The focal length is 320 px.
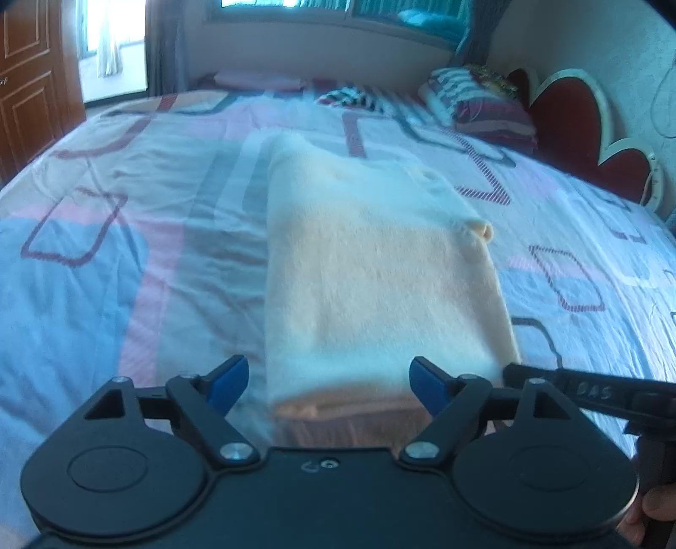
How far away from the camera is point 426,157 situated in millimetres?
449

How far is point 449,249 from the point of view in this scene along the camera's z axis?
238 mm

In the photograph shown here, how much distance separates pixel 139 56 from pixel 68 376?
147.29 inches

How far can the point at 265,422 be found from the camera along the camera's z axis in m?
0.164

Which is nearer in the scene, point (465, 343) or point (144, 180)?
point (465, 343)

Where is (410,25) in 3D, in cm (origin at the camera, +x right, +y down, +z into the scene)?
(52.2, -173.4, 149.8)

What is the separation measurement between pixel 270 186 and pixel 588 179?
165.7cm

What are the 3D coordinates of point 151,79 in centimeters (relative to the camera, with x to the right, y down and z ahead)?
(-112.2, -129.2, 140.0)

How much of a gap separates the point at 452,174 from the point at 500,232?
0.441 ft

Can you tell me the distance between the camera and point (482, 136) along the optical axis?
1.308 m

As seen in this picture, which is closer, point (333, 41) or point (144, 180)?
point (144, 180)

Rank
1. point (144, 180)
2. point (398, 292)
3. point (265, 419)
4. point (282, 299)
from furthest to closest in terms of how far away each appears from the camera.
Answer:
point (144, 180)
point (398, 292)
point (282, 299)
point (265, 419)

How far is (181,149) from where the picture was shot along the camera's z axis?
1.119 ft

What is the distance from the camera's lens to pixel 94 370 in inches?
6.09

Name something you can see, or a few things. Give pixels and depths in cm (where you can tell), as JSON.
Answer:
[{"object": "patterned bedspread", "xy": [126, 220], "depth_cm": 24.4}, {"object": "cream knitted garment", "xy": [372, 270], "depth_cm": 21.5}, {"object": "red headboard", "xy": [582, 131]}, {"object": "striped garment", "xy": [350, 99], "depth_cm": 91.0}]

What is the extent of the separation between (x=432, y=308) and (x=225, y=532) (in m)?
0.199

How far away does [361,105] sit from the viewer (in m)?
0.908

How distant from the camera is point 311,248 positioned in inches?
8.22
